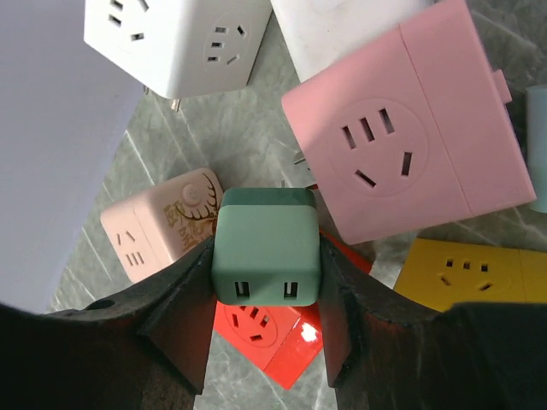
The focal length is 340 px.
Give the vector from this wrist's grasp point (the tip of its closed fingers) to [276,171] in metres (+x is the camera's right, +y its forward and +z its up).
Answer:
(0.003, 0.048, 0.037)

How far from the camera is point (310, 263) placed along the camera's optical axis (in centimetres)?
12.3

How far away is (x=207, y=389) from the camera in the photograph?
331 mm

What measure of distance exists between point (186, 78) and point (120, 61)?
3.1 centimetres

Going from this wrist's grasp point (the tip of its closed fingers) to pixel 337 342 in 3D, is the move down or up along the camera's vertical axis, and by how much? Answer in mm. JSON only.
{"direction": "down", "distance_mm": 20}

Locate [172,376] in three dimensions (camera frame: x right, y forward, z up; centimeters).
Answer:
(-2.7, 8.3, -4.3)

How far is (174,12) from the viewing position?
0.126 metres

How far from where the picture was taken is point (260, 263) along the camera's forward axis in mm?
124

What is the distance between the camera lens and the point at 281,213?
134 mm

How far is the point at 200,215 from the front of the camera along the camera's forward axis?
0.200 m

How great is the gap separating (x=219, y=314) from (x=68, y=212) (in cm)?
21.5

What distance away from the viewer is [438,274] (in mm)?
132

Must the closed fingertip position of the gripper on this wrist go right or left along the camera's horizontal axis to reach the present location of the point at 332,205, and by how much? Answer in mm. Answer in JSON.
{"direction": "right", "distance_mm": 24}

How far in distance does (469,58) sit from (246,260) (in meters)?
0.093

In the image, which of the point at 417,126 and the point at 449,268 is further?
the point at 449,268

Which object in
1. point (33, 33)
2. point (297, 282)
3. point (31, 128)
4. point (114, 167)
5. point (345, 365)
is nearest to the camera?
point (345, 365)

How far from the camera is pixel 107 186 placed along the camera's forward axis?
0.294 metres

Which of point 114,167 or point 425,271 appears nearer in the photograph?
point 425,271

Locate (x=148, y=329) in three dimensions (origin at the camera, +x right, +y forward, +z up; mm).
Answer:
(-27, 68, -26)

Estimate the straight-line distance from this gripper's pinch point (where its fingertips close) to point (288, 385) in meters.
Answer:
0.074

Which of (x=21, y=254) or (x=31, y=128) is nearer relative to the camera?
(x=31, y=128)

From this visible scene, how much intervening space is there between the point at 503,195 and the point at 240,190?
0.095 metres

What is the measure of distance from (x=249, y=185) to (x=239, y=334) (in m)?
0.088

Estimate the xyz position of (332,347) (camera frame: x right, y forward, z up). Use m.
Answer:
(0.016, 0.098, -0.042)

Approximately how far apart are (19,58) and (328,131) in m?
0.151

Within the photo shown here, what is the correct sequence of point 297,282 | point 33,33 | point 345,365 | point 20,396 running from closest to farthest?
point 20,396
point 345,365
point 297,282
point 33,33

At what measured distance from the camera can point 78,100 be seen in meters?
0.200
